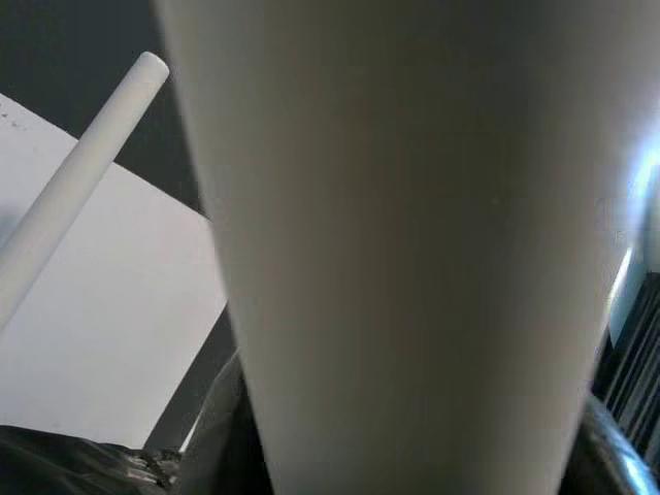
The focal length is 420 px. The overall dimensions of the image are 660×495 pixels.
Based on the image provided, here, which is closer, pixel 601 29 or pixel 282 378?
pixel 601 29

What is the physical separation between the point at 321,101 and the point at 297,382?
39mm

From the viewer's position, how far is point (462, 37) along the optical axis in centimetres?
4.2

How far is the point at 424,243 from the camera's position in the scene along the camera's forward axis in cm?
5.0

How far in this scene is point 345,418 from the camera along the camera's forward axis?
0.06 meters

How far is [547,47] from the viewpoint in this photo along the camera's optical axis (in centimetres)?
4.2

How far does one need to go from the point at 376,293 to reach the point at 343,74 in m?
0.03

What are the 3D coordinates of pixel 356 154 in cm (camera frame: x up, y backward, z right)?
(1.1, -4.8, 0.2)

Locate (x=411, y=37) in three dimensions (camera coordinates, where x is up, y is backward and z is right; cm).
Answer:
(2.2, -4.3, 0.8)

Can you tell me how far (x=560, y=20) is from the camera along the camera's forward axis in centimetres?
4.1

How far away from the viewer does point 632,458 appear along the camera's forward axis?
60 millimetres

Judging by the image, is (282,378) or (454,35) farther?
(282,378)

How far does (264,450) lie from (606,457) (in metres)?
0.05

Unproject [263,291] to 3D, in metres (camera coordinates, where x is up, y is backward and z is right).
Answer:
(-0.006, -0.058, -0.010)

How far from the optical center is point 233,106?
5.1 cm

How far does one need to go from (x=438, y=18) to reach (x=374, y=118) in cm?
1.1

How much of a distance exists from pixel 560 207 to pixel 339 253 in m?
0.03

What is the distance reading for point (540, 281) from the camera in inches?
2.05

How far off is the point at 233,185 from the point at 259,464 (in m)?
0.04

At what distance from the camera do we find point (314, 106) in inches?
1.86
